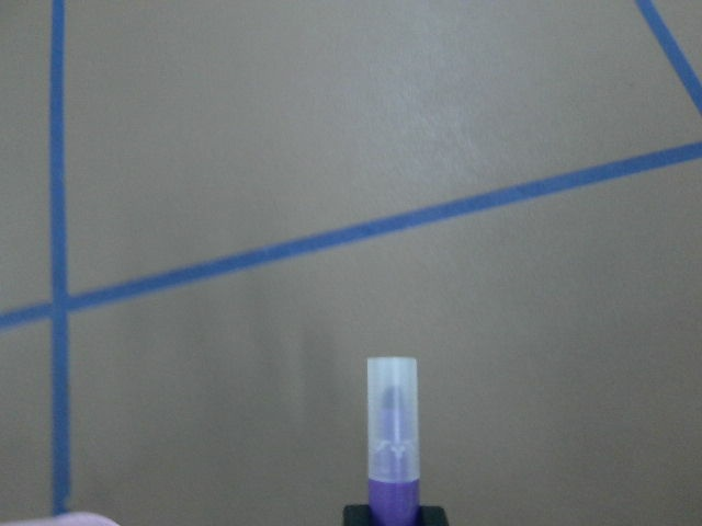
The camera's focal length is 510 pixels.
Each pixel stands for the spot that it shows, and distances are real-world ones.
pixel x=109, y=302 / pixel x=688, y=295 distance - 31 centimeters
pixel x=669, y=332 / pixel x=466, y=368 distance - 10 centimeters
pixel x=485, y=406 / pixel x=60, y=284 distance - 25 centimeters
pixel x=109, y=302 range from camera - 29 centimeters
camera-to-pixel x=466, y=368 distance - 26 centimeters
